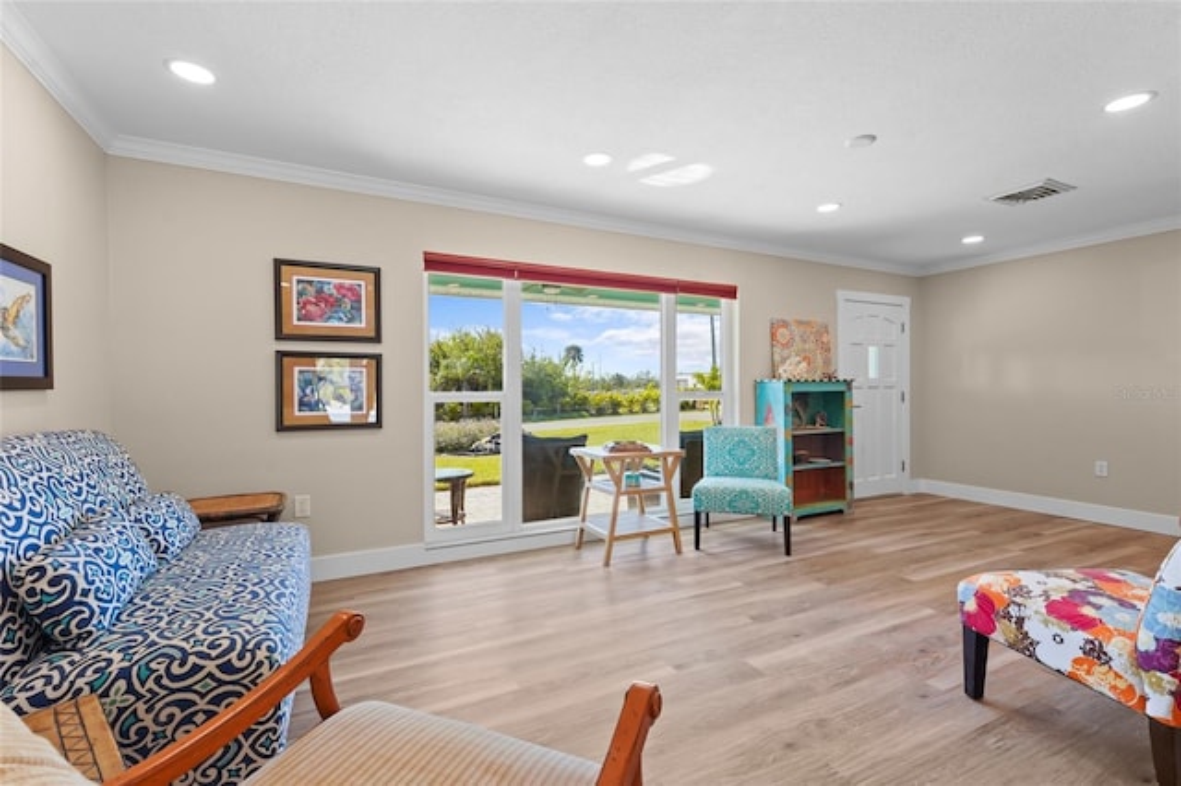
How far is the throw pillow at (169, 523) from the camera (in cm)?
214.6
